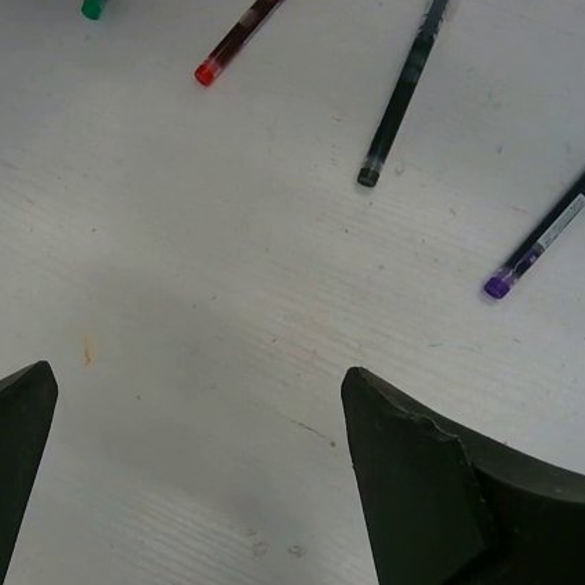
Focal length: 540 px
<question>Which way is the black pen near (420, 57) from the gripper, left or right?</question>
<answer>right</answer>
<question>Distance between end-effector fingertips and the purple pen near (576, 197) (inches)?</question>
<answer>approx. 7.8 inches</answer>
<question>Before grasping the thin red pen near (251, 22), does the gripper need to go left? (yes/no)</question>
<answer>no</answer>
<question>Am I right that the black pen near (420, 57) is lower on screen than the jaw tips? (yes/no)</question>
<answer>no</answer>
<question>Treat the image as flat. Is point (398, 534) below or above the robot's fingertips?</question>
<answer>below</answer>
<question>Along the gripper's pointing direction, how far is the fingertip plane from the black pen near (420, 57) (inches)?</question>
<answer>approx. 7.1 inches</answer>
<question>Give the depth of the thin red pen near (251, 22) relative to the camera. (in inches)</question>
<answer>approx. 10.7 inches</answer>
